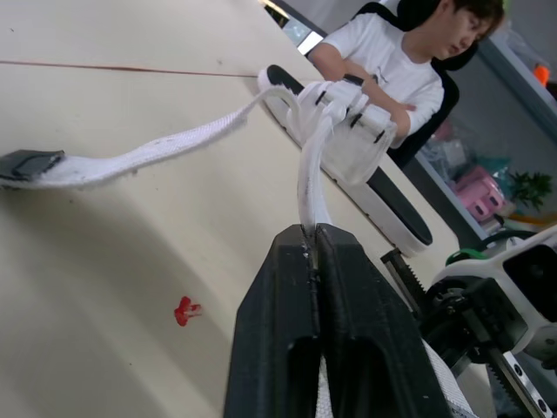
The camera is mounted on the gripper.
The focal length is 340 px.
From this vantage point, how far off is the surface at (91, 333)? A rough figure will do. Looks like 10 cm.
